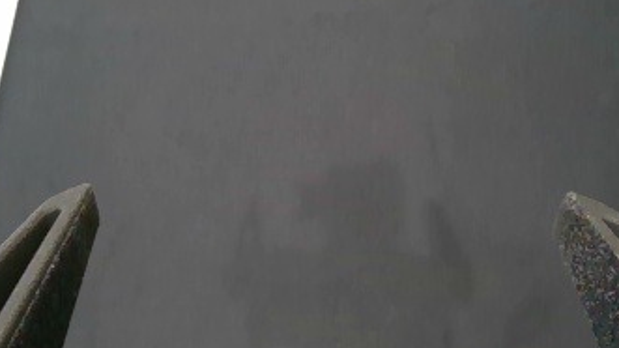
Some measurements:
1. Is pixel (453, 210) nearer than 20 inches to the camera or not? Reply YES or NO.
YES
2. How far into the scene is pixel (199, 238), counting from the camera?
Around 36.2 centimeters.
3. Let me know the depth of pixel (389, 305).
33.4 centimeters from the camera.
